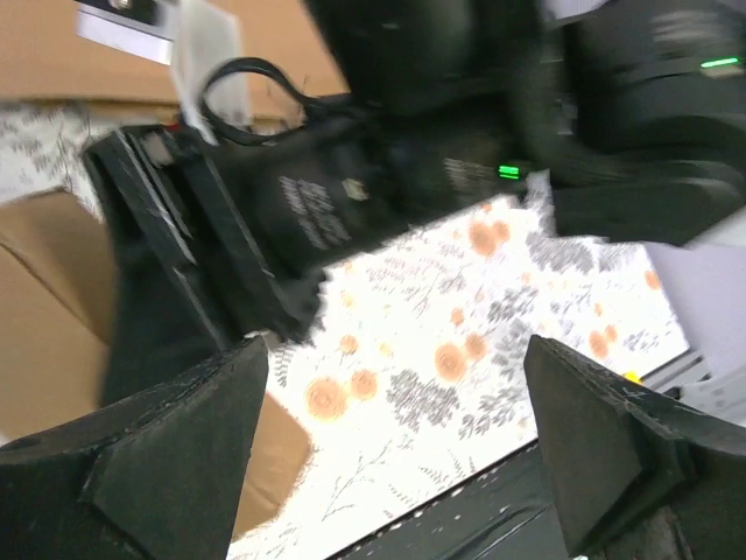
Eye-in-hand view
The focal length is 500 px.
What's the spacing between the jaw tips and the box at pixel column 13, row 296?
15.3 centimeters
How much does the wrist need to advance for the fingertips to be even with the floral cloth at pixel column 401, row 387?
14.9 centimeters
